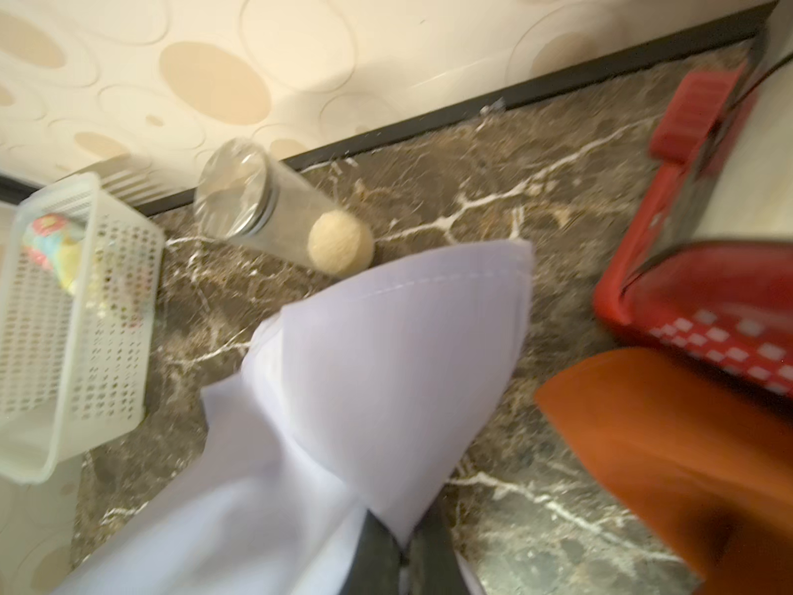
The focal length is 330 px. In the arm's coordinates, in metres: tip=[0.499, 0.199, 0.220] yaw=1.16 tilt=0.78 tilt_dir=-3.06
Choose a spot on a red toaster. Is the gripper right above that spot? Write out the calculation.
Red toaster: pixel (754, 310)
Where the gripper would land: (508, 410)
Gap right in the picture ≈ 0.102 m
Gap up in the picture ≈ 0.050 m
Picture right, in the arm's axes = (cos(yaw), sin(yaw)) = (cos(1.16), sin(1.16)) = (0.399, 0.917)
Picture up, in the arm's axes = (-sin(yaw), cos(yaw)) = (-0.917, 0.399)
Move = gap right · picture right + gap up · picture up = 0.102 · (0.399, 0.917) + 0.050 · (-0.917, 0.399) = (-0.005, 0.113) m
New position = tip + move = (0.499, 0.199) + (-0.005, 0.113) = (0.494, 0.312) m
Length of the move = √((-0.005)² + 0.113²) = 0.113 m
Lined up (within 0.02 m)? 0.113 ≥ 0.02, so no
